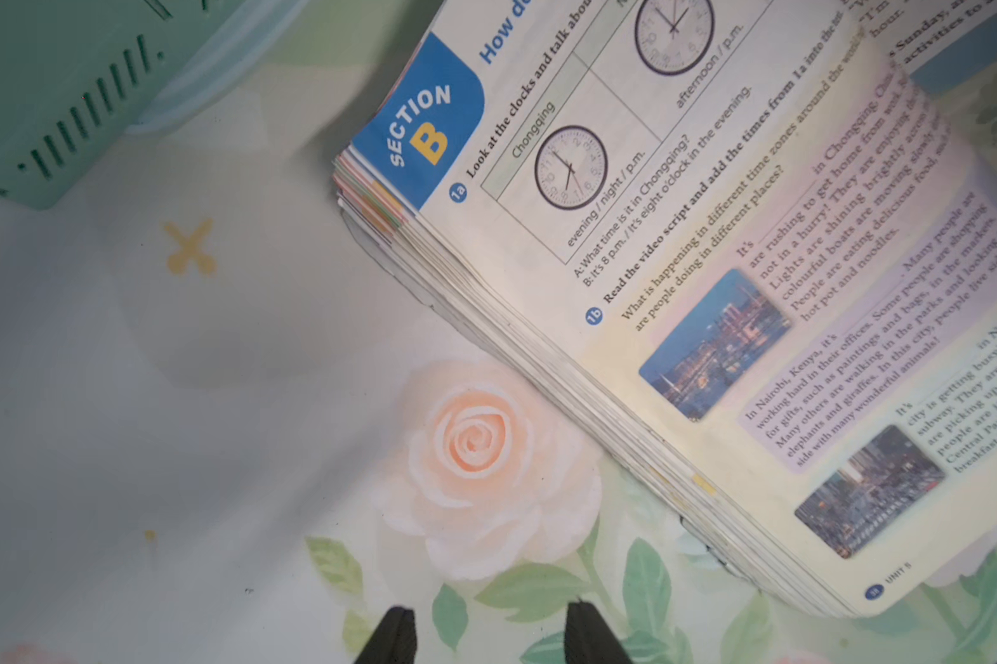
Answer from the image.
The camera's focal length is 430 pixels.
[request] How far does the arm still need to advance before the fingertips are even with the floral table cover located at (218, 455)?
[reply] ~76 millimetres
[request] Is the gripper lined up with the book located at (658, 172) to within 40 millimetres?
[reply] no
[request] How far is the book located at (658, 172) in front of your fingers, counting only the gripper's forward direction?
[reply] ~84 millimetres
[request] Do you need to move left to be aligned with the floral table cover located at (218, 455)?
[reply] yes
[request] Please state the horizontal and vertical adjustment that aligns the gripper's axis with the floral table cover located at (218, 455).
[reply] 114 millimetres to the left / 27 millimetres down
